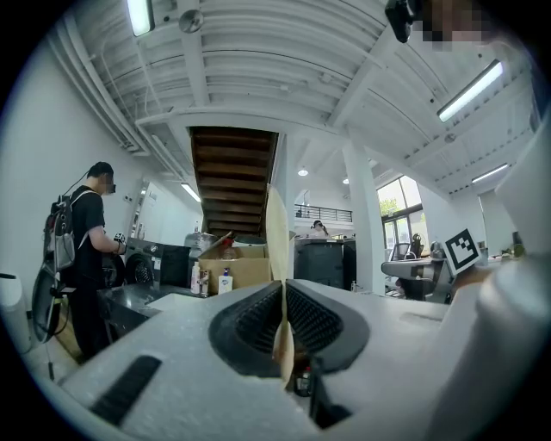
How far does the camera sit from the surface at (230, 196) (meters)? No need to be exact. 2.3 meters.
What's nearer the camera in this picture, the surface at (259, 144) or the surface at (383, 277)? The surface at (383, 277).
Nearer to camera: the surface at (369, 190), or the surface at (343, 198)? The surface at (369, 190).
